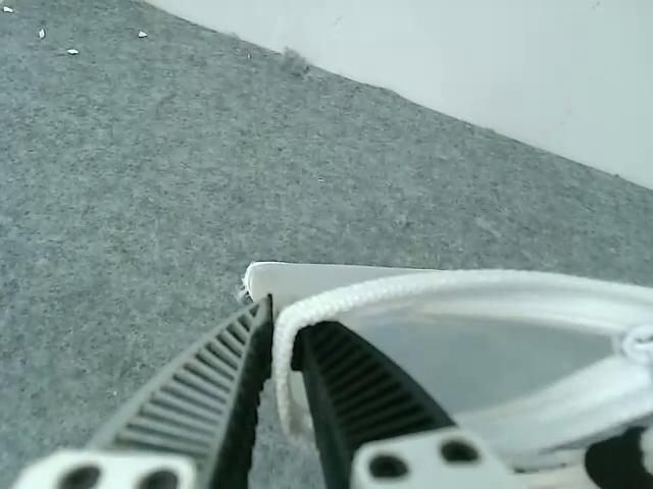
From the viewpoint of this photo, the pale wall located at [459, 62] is 15.0 in away.
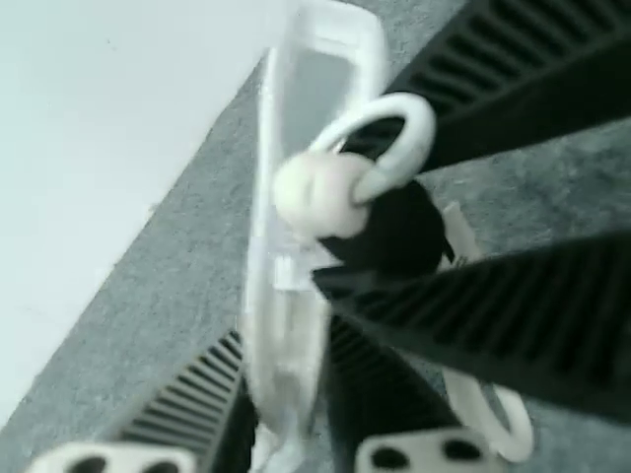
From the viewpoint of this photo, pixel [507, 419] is 7.8 in away.
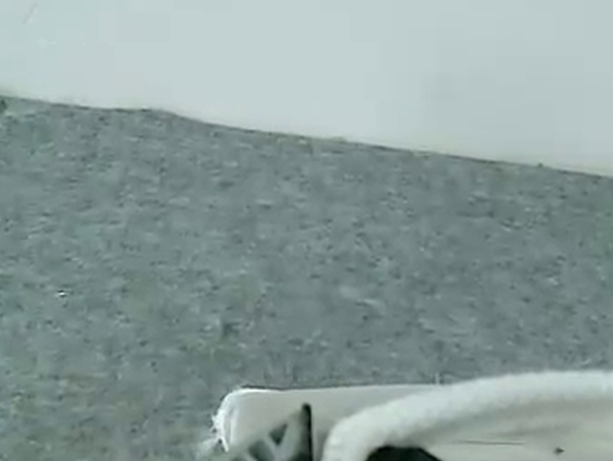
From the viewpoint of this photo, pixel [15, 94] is 18.2 in away.
